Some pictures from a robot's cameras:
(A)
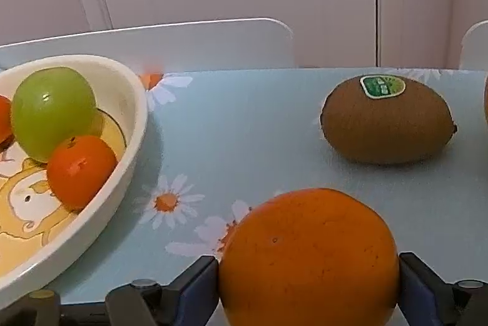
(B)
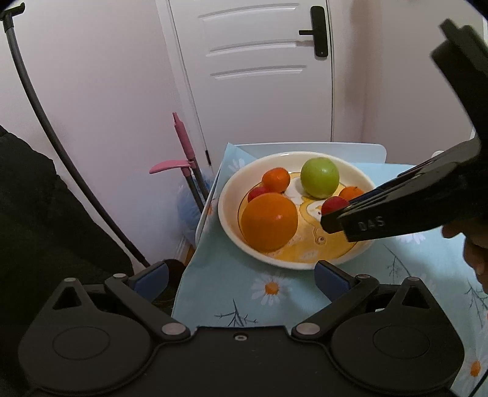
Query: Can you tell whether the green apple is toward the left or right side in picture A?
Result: Left.
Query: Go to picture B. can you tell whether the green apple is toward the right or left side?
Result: Right.
